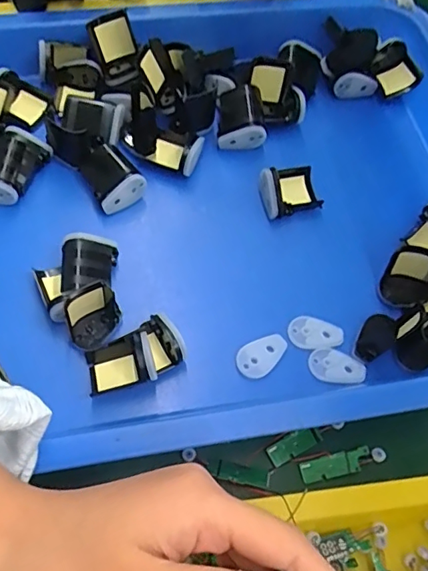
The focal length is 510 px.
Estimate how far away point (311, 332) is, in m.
0.328
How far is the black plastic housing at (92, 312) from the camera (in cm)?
30.9
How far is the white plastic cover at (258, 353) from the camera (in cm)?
32.2
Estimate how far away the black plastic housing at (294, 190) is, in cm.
36.5
